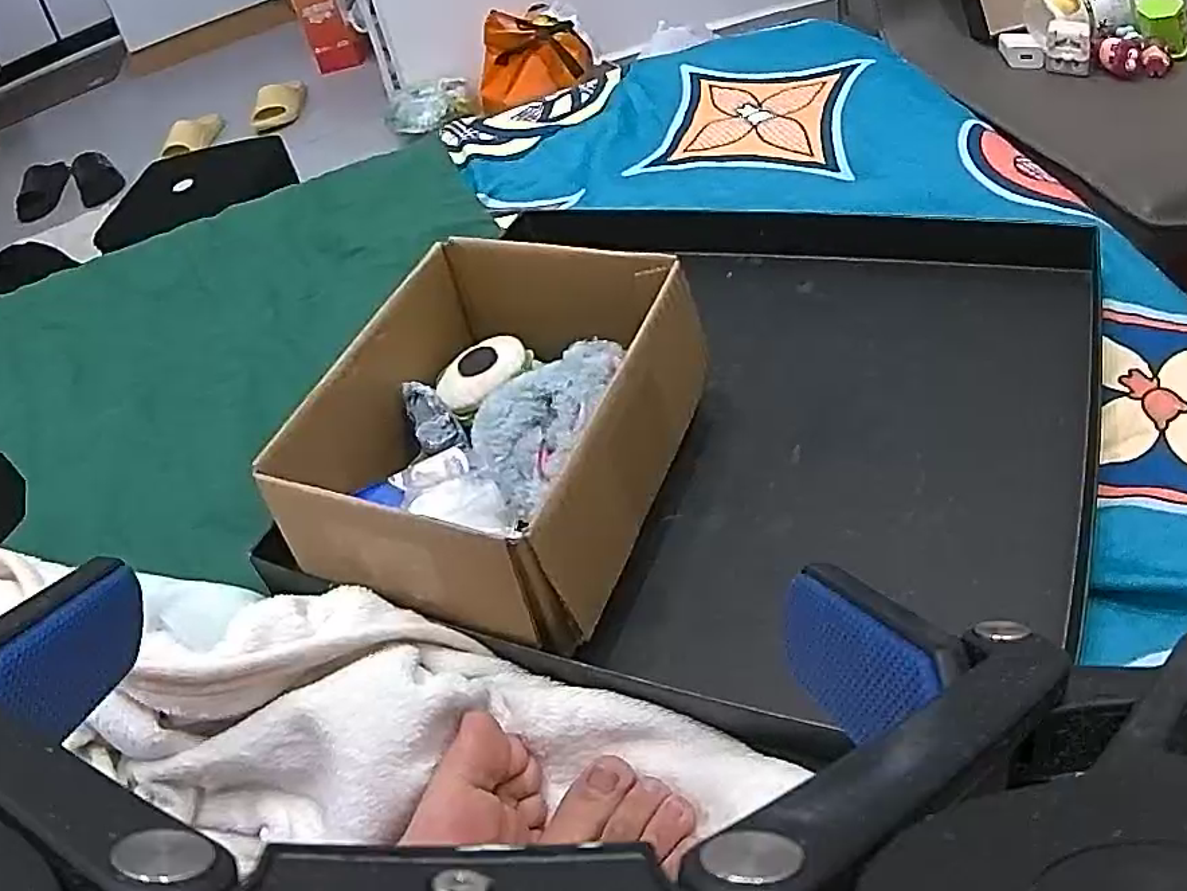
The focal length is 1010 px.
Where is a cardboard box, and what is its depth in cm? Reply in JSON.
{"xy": [539, 589], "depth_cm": 41.2}
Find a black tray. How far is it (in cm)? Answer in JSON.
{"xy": [897, 413], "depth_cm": 51.1}
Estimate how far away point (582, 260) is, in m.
0.548
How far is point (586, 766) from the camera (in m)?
0.404
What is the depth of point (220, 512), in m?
0.624
